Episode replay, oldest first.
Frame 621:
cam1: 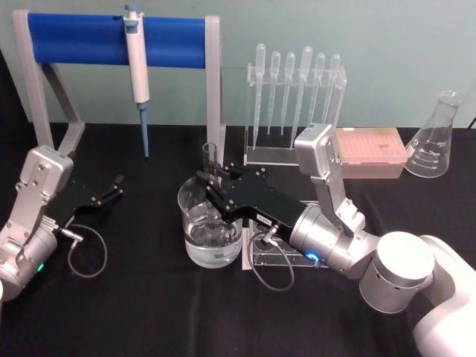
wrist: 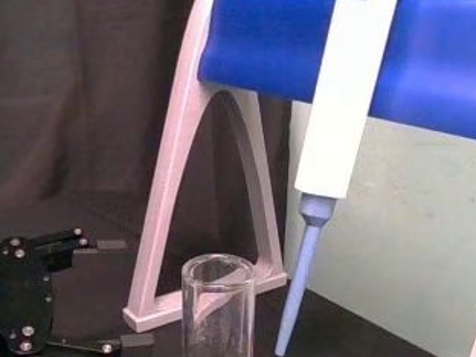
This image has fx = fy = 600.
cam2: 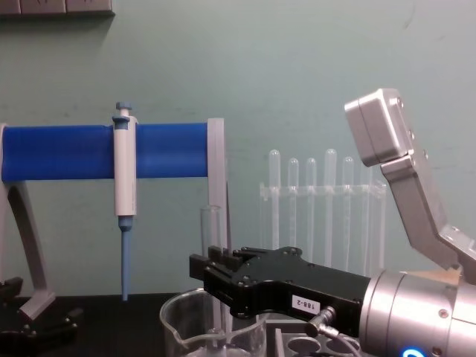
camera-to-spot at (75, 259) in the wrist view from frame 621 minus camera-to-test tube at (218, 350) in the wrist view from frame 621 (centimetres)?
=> 22.7
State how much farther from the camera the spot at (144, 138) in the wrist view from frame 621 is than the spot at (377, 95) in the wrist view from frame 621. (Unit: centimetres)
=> 51.0
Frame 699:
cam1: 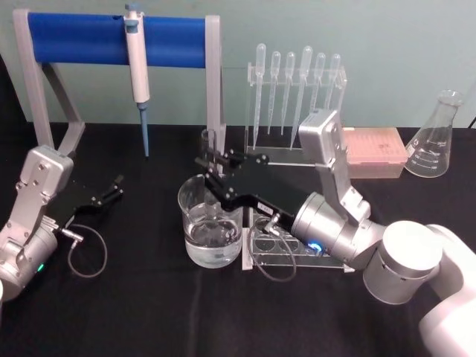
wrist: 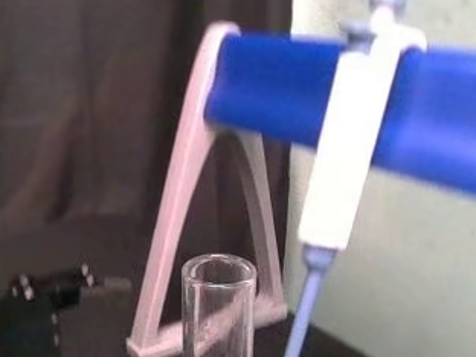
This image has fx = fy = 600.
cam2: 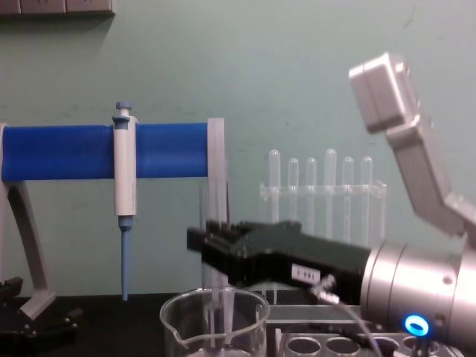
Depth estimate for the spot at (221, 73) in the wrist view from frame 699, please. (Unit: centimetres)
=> 46.4
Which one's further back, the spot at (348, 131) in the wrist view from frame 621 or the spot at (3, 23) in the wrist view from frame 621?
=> spot at (3, 23) in the wrist view from frame 621
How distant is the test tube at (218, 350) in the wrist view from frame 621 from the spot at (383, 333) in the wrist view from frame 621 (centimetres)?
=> 41.4
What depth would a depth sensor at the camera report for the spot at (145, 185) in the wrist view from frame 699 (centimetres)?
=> 86.6
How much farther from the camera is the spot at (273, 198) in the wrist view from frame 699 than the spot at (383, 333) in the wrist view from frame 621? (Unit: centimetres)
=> 42.5
